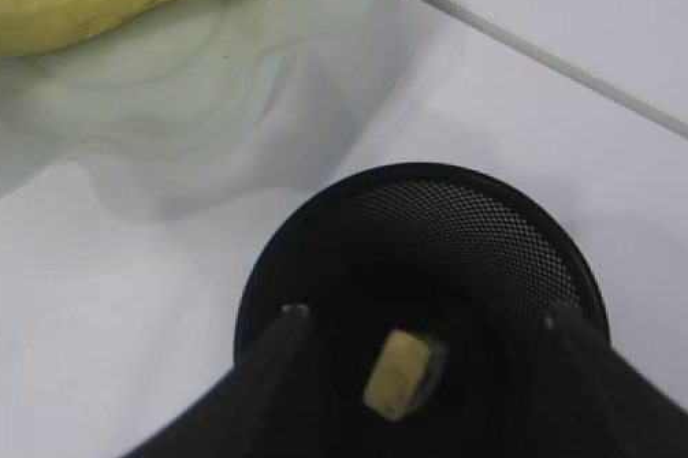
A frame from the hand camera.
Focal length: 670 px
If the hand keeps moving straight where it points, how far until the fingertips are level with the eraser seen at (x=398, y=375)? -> 2.8 inches more.
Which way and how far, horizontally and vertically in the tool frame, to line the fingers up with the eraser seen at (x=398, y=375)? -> Move the gripper 0.3 inches to the left and 2.8 inches down.
